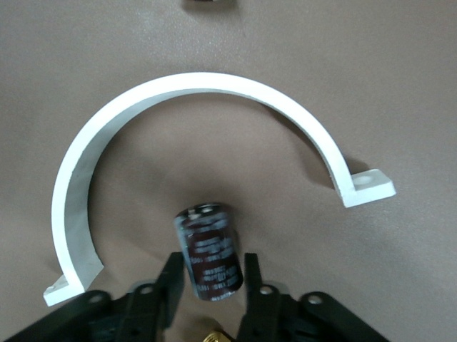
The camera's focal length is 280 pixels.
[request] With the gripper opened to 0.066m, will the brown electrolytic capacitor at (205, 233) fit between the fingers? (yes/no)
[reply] yes
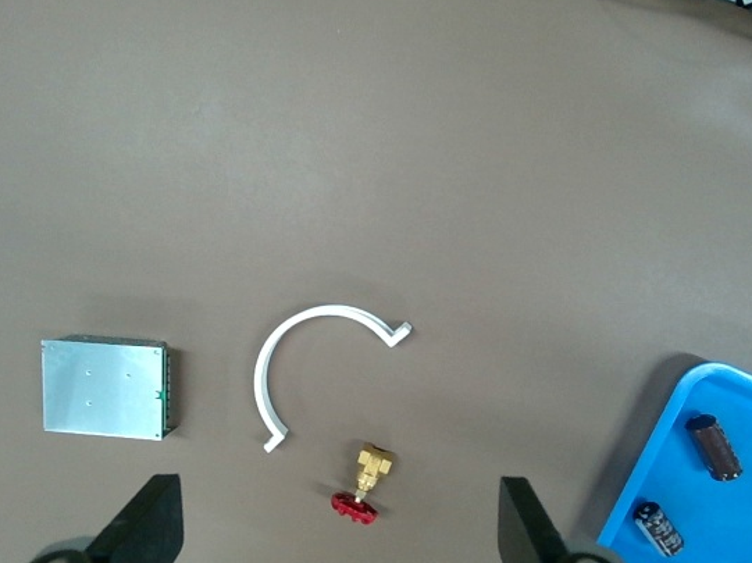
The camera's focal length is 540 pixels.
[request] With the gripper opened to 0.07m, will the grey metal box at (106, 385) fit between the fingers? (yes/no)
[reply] no
